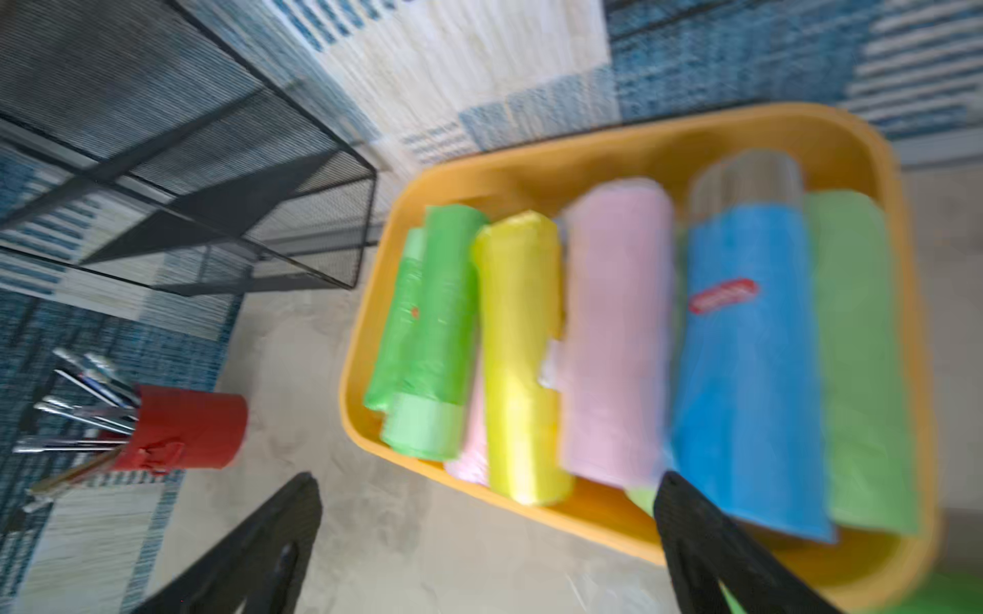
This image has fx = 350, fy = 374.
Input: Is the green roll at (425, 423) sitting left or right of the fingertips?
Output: The green roll at (425, 423)? left.
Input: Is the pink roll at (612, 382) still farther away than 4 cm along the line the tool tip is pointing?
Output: Yes.
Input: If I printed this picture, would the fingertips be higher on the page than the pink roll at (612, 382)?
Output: No.
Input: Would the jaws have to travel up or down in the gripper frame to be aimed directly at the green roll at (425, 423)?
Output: In the gripper's frame, the vertical direction toward the green roll at (425, 423) is down.
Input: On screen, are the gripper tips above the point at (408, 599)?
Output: Yes.
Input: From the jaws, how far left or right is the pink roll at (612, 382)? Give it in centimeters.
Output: Roughly 5.6 cm to the right for the pink roll at (612, 382).
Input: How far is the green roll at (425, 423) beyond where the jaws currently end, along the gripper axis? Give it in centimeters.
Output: 8.8 cm more.
